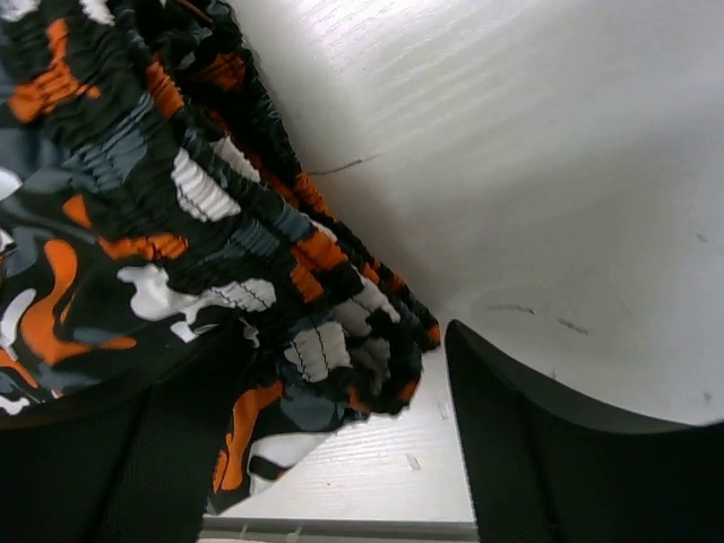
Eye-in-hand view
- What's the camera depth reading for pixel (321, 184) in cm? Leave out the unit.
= 14.2
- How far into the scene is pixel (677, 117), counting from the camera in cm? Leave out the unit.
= 10.4
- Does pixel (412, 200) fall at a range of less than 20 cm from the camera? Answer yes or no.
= Yes.
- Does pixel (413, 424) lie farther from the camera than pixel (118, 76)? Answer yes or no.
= Yes.
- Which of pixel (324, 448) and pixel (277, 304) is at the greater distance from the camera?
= pixel (324, 448)
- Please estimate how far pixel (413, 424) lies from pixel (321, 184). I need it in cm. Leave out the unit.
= 12.2
